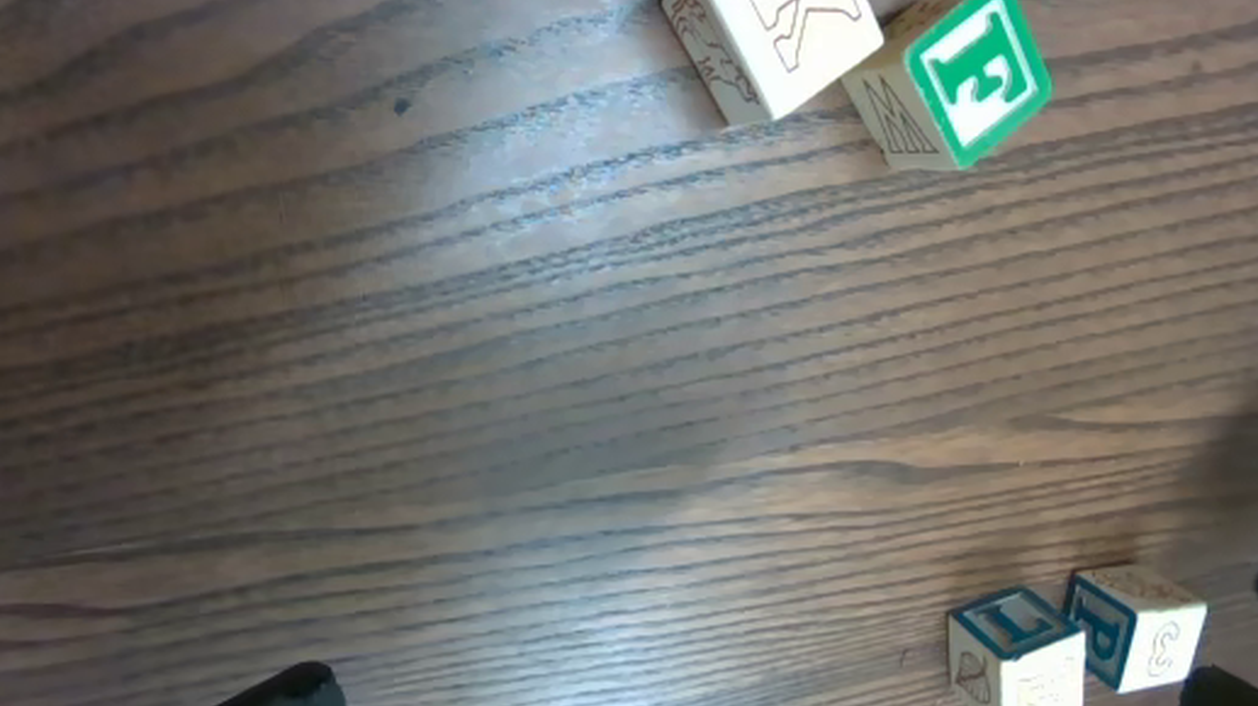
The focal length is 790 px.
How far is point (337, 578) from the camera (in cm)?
18.3
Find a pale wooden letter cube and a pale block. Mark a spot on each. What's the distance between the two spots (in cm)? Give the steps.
Pale wooden letter cube: pixel (1018, 646), depth ≈ 23.4 cm
Pale block: pixel (952, 86), depth ≈ 16.8 cm
Difference in the image plane ≈ 14.2 cm
Depth difference = 23.4 - 16.8 = 6.6 cm
Distance = √(difference in the image plane² + depth difference²) = √(14.2² + 6.6²) = 15.7 cm
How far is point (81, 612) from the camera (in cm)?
16.6
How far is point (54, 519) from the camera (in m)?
0.160
